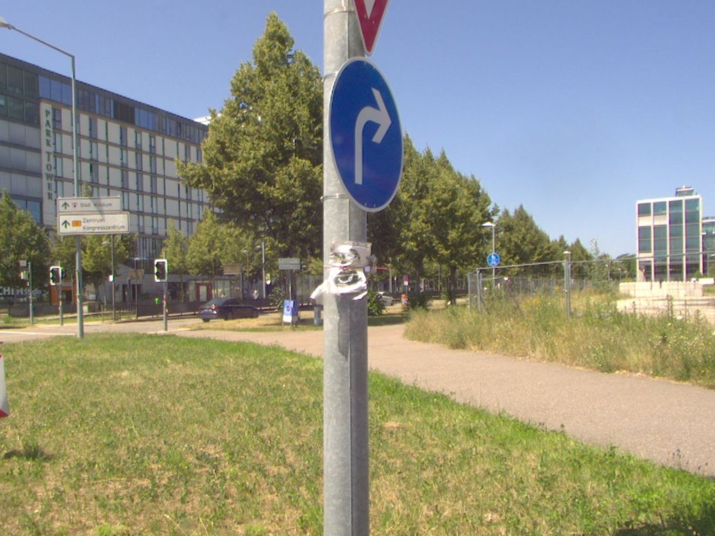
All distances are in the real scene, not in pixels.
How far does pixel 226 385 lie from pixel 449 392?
3.31 meters

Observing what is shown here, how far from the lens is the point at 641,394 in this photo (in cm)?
902

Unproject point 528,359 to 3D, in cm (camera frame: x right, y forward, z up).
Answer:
(341, 1320, -180)

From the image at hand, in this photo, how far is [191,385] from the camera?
29.7ft

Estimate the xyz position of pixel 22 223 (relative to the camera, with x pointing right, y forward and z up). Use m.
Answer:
(-30.88, 54.64, 4.08)

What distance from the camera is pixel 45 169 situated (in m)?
74.0

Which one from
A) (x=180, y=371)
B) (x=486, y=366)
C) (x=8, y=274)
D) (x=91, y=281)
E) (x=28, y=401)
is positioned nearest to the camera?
(x=28, y=401)

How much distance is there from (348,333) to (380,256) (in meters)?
20.2

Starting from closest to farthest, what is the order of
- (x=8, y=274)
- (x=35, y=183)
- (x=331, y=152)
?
(x=331, y=152) → (x=8, y=274) → (x=35, y=183)

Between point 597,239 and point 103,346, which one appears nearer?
point 103,346

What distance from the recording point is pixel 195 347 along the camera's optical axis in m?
17.0

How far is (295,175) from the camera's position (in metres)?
27.6

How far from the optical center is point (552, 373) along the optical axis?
36.4ft

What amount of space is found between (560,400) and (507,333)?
5.67m

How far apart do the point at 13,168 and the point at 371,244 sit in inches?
2037

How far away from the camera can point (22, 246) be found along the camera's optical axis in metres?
55.4

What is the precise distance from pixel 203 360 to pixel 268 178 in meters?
15.4

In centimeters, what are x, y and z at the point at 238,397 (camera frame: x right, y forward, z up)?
(-155, 793, -161)

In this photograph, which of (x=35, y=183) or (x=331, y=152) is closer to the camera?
(x=331, y=152)

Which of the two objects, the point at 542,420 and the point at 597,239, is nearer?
the point at 542,420

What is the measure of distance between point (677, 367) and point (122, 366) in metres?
9.53

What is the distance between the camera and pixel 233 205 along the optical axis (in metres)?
28.7

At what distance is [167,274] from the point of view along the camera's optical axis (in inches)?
1086
